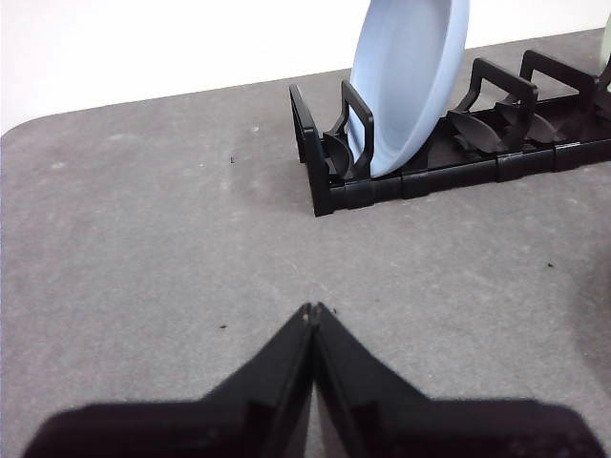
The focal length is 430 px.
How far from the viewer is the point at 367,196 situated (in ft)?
1.223

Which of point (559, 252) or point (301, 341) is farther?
point (559, 252)

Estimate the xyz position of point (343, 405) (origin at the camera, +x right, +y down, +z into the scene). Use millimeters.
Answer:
(5, 32, 78)

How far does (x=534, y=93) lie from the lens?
35.0 cm

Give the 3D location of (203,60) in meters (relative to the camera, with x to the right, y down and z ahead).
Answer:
(-0.173, -0.269, 0.692)

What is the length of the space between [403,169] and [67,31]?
1.864 ft

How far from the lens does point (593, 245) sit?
300 millimetres

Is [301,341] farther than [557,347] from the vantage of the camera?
No

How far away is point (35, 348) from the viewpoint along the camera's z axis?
0.926 feet

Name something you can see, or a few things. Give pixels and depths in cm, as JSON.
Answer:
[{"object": "blue plate", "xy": [411, 81], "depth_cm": 38.1}]

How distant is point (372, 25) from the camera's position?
1.423ft

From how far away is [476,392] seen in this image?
0.222 metres

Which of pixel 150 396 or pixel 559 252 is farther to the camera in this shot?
pixel 559 252

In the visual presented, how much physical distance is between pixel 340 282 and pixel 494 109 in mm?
283

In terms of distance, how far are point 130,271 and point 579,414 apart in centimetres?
30.4

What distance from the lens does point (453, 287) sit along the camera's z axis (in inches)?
11.15

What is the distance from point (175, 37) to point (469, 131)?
0.479 metres

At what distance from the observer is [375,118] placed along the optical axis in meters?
0.423
